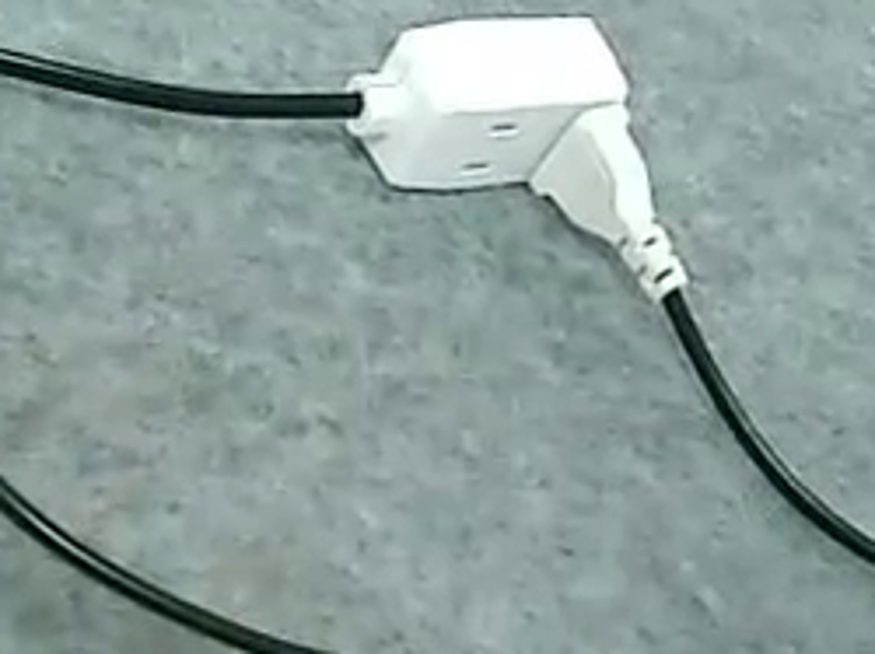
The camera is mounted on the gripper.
Input: Tell me if the plug at (470, 103) would slide into a 7.6 centimetres opening without touching the sides. True or false?
Output: true
